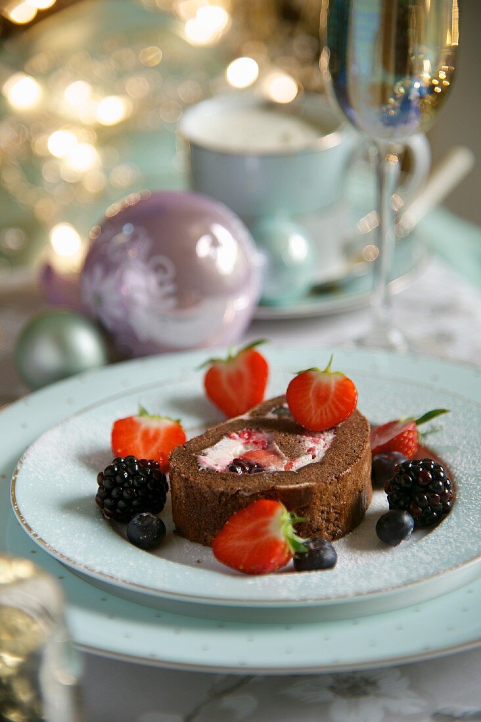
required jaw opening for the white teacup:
10.7 cm
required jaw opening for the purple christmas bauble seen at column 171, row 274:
8.1 cm
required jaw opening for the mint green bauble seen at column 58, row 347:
4.0 cm
